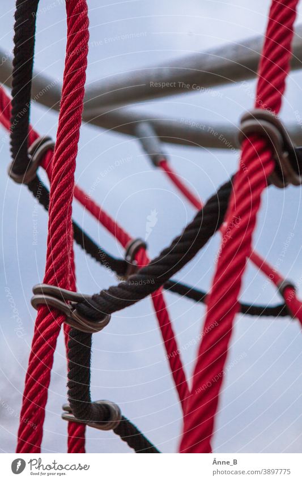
Looking at this photo, is the red rope located at (x=156, y=296) or the metal clamp located at (x=66, y=307) farther from where the picture was taken? Reply in plain English.
Answer: The red rope is farther.
Let me know the depth of pixel (x=227, y=71). Reply in plain English.
Answer: About 118 centimeters from the camera.
Of the two, the black rope located at (x=123, y=264) and pixel (x=66, y=136), which one is farther back? Reply in plain English.
Answer: It's the black rope located at (x=123, y=264).
how far away is pixel (x=248, y=189) from the camera in this shot
Reply in plain English.
Answer: Estimated at 52 centimeters.
For this image, is pixel (x=286, y=289) less than 60 centimeters away from the camera?
Answer: no
